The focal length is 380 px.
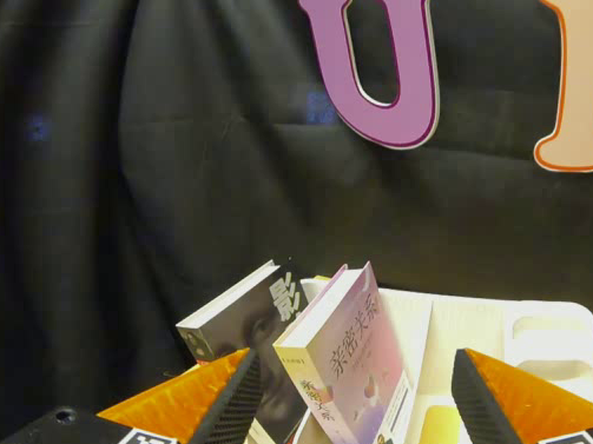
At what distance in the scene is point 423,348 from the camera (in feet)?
1.256

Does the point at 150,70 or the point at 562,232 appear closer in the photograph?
the point at 562,232

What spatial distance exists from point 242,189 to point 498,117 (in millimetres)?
452

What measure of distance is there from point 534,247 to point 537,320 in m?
0.217

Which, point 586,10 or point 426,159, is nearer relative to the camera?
point 586,10

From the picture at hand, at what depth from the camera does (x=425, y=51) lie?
0.426 metres

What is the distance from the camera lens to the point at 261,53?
1.860 feet

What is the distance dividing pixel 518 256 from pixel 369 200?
0.849 feet

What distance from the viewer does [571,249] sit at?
17.78 inches

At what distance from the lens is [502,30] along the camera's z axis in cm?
36.3

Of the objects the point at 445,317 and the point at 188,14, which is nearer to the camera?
the point at 445,317

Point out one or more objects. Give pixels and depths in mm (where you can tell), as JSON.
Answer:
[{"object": "dark book", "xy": [245, 318]}, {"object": "pink book", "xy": [346, 359]}, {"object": "white bookshelf", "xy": [552, 330], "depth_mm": 305}]

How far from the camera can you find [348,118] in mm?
546

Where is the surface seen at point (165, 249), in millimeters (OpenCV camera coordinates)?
(-258, 62, 710)

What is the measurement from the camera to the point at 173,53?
613 mm

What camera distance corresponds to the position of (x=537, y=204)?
1.482ft

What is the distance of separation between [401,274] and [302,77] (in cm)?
41.3

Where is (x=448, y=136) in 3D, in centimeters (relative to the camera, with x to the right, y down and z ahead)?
(20.7, -13.4, 47.5)
